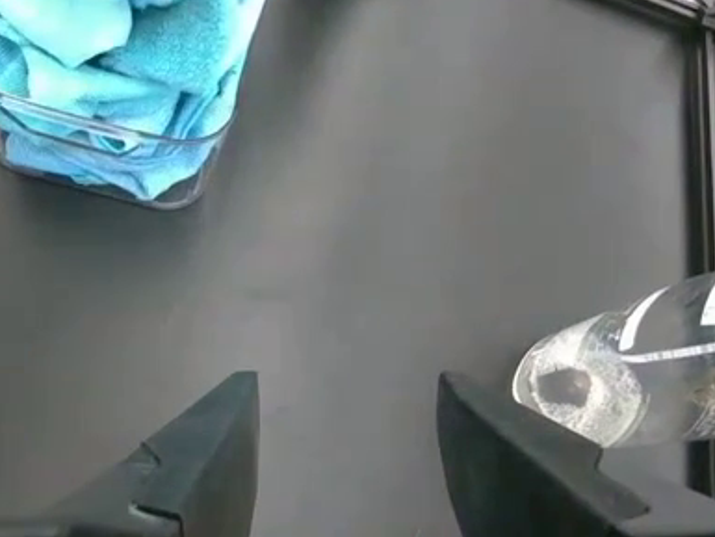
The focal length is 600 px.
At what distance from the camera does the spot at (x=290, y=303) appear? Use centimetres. 41.5
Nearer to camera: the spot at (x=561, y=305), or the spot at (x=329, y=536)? spot at (x=329, y=536)
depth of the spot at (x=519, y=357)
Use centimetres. 45.7
